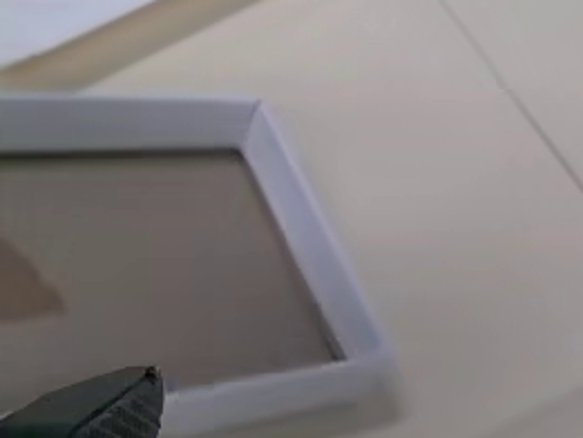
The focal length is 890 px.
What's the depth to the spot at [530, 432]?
The camera is 249 mm from the spot at [530, 432].

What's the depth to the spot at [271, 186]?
The camera is 276 mm from the spot at [271, 186].

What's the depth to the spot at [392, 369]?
The camera is 245 mm from the spot at [392, 369].

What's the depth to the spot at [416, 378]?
The camera is 246 mm from the spot at [416, 378].

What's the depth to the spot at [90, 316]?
The camera is 221 mm from the spot at [90, 316].

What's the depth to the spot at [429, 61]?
The camera is 369 mm from the spot at [429, 61].

